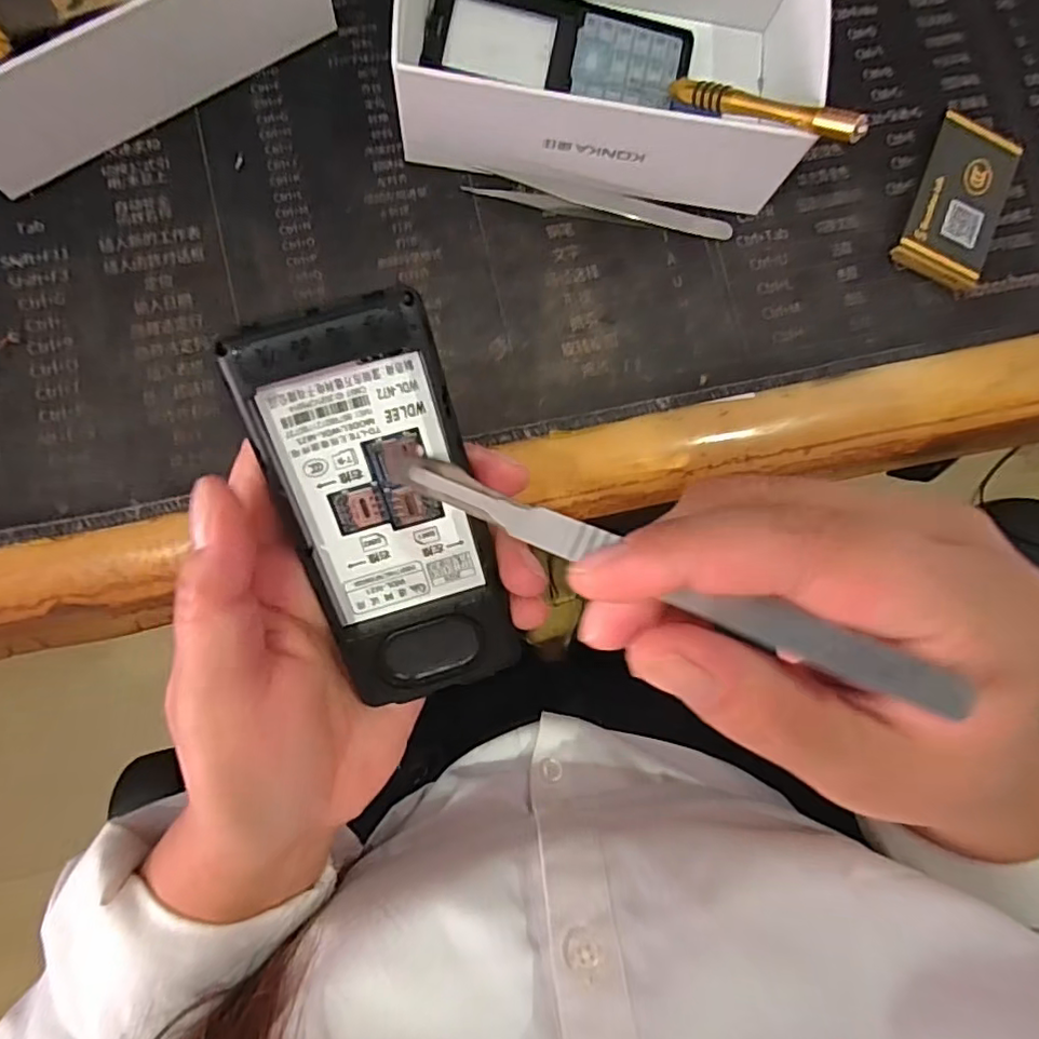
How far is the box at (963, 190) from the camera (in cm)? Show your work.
Opposite edges: (989, 129), (930, 280)
Real span across the line of sight ≈ 8.1 cm
Span in the image = √((989 − 930)² + (280 − 129)²) = 162 px
Focal length ≈ 630 px
Depth = focal length × real span ÷ span in the image = 630 × 8.1 ÷ 162 = 31.5 cm
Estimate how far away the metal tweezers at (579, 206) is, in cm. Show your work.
Opposite edges: (465, 183), (733, 233)
Real span across the line of sight ≈ 12.9 cm
Span in the image = √((733 − 465)² + (233 − 183)²) = 273 px
Depth = focal length × real span ÷ span in the image = 630 × 12.9 ÷ 273 = 29.8 cm
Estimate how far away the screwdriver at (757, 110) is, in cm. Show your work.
Opposite edges: (670, 89), (867, 131)
Real span across the line of sight ≈ 8.6 cm
Span in the image = √((867 − 670)² + (131 − 89)²) = 201 px
Depth = focal length × real span ÷ span in the image = 630 × 8.6 ÷ 201 = 27.0 cm
